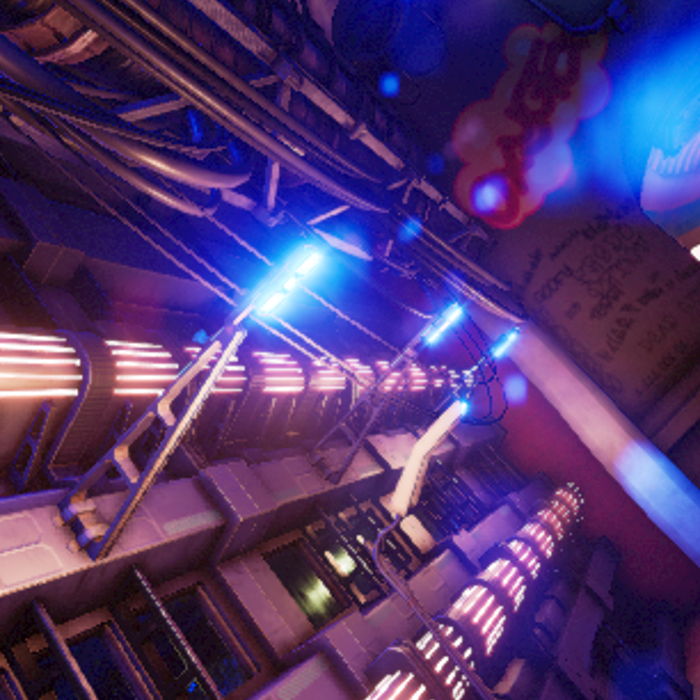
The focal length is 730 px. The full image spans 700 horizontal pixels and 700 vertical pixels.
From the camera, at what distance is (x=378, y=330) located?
2288 centimetres

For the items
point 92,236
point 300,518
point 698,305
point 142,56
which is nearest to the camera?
point 142,56

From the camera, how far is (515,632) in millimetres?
12555

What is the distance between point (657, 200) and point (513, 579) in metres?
25.4

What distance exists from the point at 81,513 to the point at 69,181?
28.8 feet

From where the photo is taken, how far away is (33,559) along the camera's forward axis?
6640mm

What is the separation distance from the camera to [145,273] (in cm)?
1265

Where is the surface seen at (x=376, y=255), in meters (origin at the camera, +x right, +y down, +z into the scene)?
(0.53, -1.82, 13.44)

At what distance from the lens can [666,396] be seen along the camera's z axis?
1929 cm

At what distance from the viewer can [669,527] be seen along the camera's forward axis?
622 inches

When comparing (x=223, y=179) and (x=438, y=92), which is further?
(x=438, y=92)

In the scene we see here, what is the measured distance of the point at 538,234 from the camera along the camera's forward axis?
68.4 feet

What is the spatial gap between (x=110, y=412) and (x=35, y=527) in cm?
197

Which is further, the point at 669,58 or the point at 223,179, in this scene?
the point at 669,58

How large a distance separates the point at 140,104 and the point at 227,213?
36.9ft

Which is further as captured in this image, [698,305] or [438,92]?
[438,92]

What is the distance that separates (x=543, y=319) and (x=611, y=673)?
890 centimetres

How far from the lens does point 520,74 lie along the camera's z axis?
2119 centimetres

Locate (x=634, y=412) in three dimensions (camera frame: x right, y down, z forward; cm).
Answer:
(780, 161, 1970)

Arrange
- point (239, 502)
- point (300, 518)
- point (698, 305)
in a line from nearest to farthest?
point (239, 502) < point (300, 518) < point (698, 305)

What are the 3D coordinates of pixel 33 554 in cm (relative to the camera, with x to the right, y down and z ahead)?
(-248, 154, 667)

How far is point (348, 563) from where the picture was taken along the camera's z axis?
11862 millimetres

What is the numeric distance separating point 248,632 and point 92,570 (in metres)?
2.33
